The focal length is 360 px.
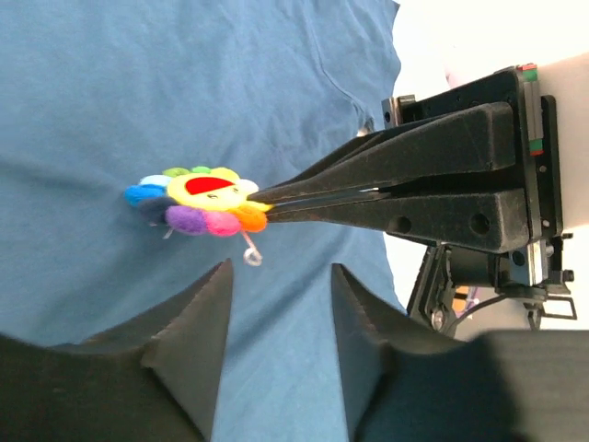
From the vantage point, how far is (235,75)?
256 millimetres

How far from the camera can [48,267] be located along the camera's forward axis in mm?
172

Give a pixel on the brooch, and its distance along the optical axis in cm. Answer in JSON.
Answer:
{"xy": [198, 198], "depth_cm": 16.6}

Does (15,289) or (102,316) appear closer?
(15,289)

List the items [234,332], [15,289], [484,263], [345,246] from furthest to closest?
[484,263] → [345,246] → [234,332] → [15,289]

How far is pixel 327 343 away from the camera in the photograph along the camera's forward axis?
0.32 m

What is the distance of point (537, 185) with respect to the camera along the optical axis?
0.13m

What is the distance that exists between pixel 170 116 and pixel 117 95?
0.03 m

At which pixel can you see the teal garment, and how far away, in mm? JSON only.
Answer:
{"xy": [138, 92], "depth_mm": 209}

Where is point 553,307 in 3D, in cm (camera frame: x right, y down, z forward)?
(62.2, 19.8, 86.6)

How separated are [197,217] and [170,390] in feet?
0.30

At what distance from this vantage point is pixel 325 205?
16.6 centimetres

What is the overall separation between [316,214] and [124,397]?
0.12 metres

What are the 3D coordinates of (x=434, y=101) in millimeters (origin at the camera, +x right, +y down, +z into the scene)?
(60, -54, 156)

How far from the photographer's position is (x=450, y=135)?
0.13m

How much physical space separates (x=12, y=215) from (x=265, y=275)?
0.16 m

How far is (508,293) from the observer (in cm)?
43.1

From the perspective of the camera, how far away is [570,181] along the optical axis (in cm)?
12.3

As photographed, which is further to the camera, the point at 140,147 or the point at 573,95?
the point at 140,147
